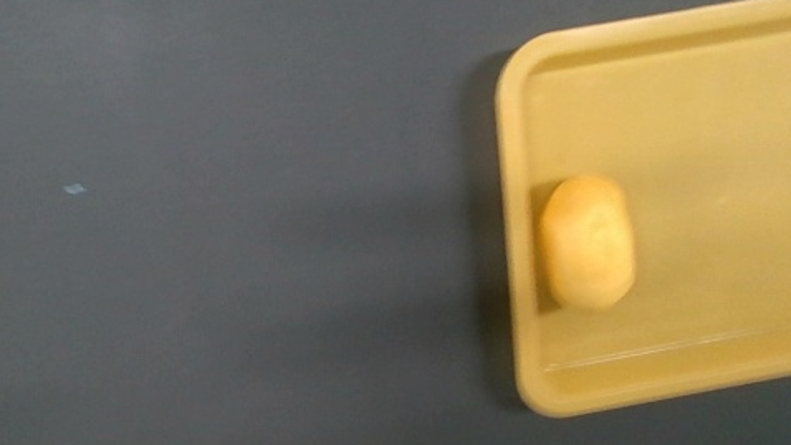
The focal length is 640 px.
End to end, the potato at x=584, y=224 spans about 89mm.
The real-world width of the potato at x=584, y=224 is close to 56mm.
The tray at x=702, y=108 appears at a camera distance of 433mm.
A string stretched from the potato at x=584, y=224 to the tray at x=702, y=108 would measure 130mm.
